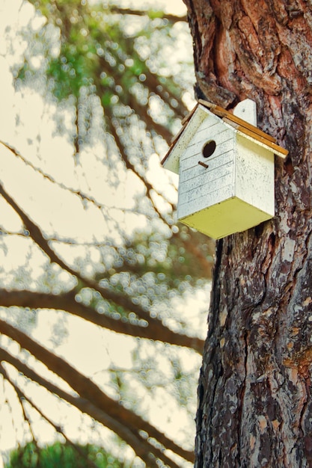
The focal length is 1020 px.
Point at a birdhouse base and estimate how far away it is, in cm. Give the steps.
Location: (226, 218)
Endpoints: (179, 220), (271, 214)
Apparent size = √((271 - 179)² + (220 - 214)²) = 92 px
True size ≈ 15.1 cm
Depth = focal length × true size / apparent size = 1020 × 15.1 / 92 = 167.4 cm
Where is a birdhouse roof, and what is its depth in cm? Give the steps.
Location: (226, 119)
Endpoints: (173, 138), (272, 137)
Apparent size = √((272 - 173)² + (138 - 137)²) = 99 px
True size ≈ 16.7 cm
Depth = focal length × true size / apparent size = 1020 × 16.7 / 99 = 172.1 cm
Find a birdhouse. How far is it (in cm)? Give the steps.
Location: (223, 170)
Endpoints: (218, 107), (227, 234)
Apparent size = √((227 - 218)² + (234 - 107)²) = 127 px
True size ≈ 20.8 cm
Depth = focal length × true size / apparent size = 1020 × 20.8 / 127 = 167.1 cm
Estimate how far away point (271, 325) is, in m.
1.569
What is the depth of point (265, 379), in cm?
155.0
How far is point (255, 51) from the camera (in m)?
1.815
